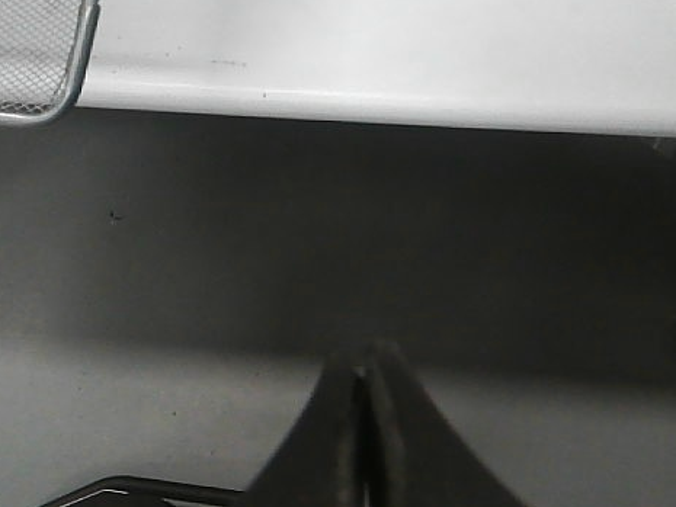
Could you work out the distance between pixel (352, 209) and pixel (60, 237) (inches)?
roughly 17.1 in
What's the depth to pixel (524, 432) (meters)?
roughly 0.925 m
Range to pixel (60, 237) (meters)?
roughly 1.072 m
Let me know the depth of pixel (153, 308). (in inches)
roughly 40.7 in
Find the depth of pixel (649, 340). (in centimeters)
roughly 93.8 cm
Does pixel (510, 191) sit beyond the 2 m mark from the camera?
no
